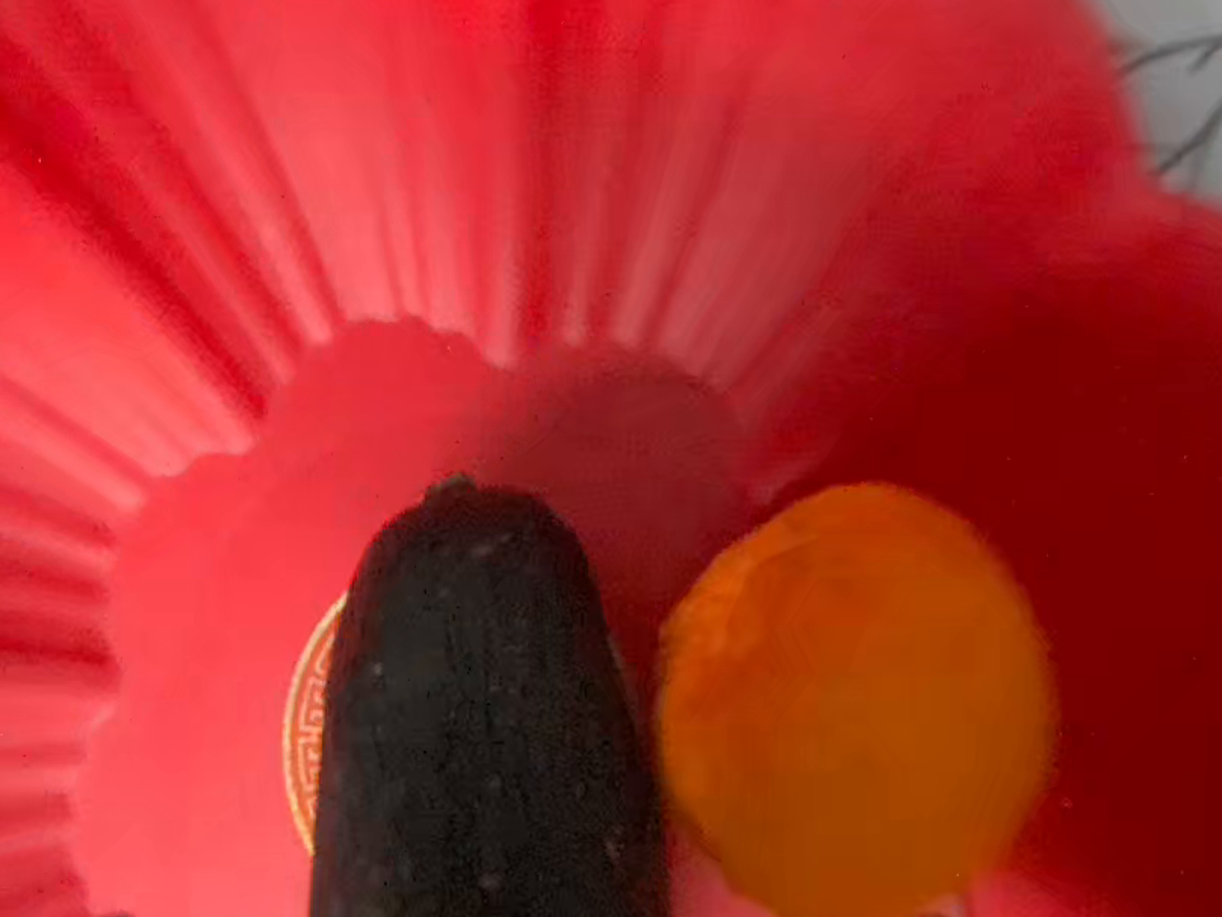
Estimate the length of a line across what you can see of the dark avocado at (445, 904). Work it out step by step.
Actual size ≈ 4.3 cm
Edge pixels: (310, 904), (667, 904)
Size in the image = 667 - 310 = 357 px
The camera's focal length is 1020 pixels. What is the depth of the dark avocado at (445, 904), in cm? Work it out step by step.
Distance from the camera = focal length × actual size / size in the image = 1020 × 4.3 / 357 = 12.3 cm
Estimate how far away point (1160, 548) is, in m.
0.13
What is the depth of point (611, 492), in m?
0.17
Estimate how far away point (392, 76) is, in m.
0.15
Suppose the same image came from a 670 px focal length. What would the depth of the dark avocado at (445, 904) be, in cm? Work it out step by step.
Distance from the camera = focal length × actual size / size in the image = 670 × 4.3 / 357 = 8.1 cm
